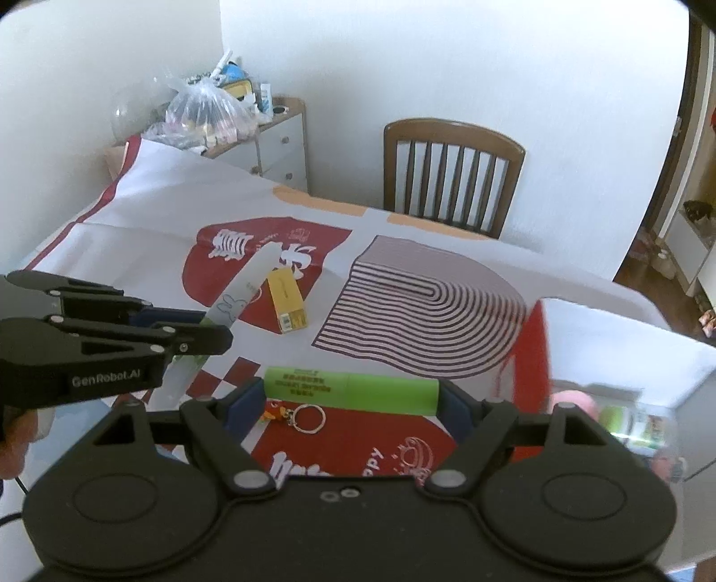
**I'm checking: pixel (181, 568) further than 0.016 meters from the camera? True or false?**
True.

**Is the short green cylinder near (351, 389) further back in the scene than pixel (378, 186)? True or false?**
False.

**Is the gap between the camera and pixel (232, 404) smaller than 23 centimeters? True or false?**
True.

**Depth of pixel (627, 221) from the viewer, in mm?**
853 millimeters, roughly.

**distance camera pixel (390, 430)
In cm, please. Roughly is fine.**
That's 27 centimeters.

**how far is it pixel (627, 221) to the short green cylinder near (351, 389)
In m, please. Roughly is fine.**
Looks like 1.27 meters.

